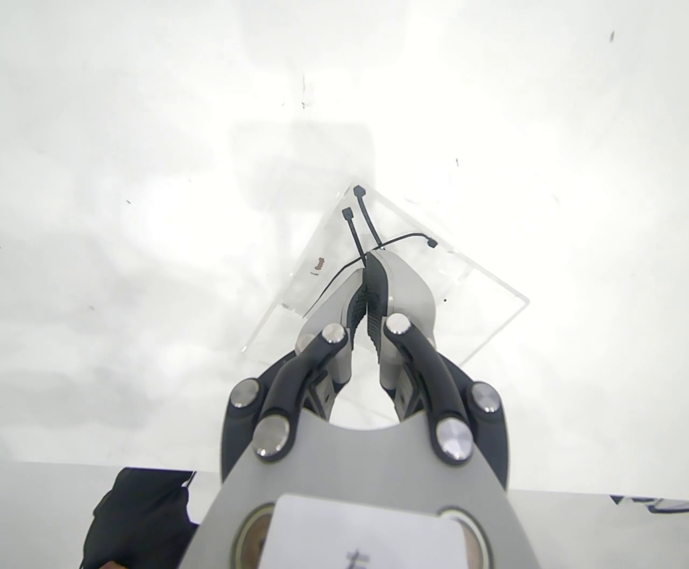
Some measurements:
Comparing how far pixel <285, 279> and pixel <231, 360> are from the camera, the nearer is pixel <285, 279>.
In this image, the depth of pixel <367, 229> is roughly 132 mm.
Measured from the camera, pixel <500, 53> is 104 mm away.
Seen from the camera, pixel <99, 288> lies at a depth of 139 mm.
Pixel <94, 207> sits 122 mm from the camera.
